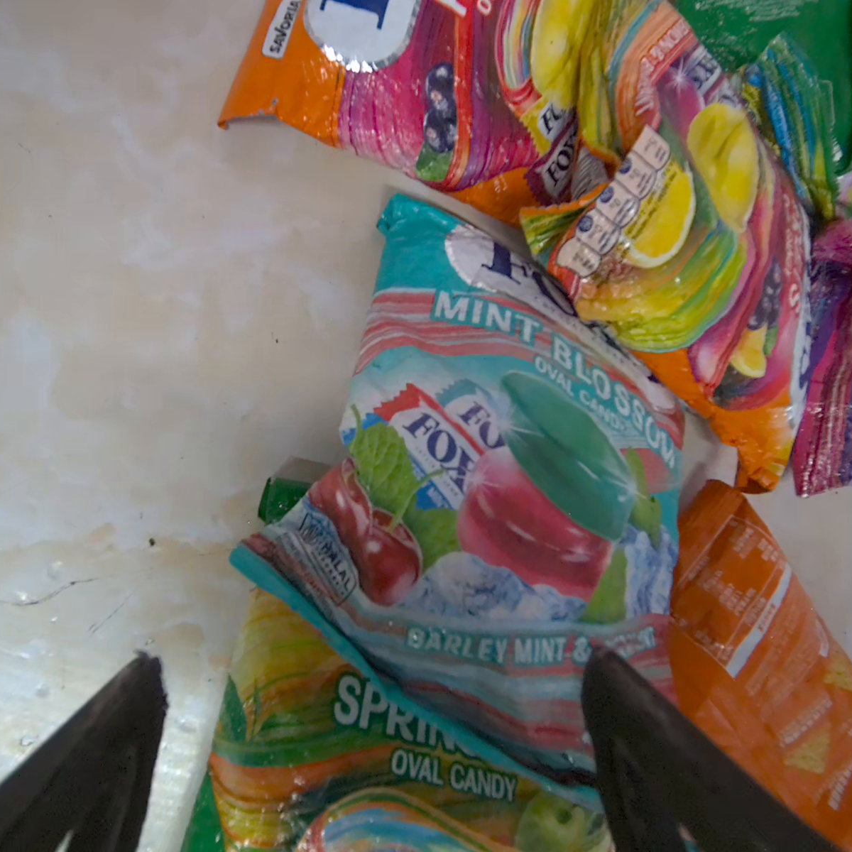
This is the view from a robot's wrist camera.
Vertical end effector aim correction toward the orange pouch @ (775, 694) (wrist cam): Down
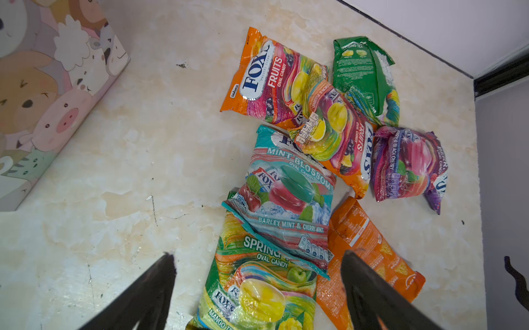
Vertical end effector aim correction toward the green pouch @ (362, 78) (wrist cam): Up
